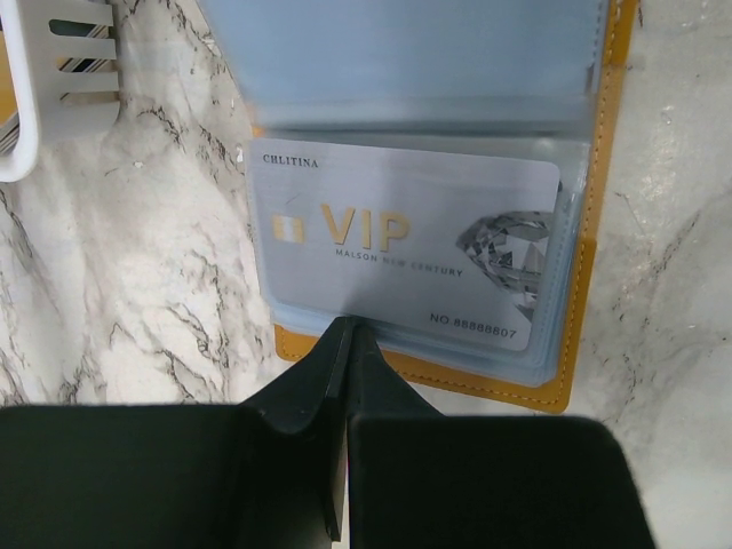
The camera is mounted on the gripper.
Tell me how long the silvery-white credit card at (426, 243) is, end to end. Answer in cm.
9.0
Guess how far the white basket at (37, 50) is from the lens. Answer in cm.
11.9
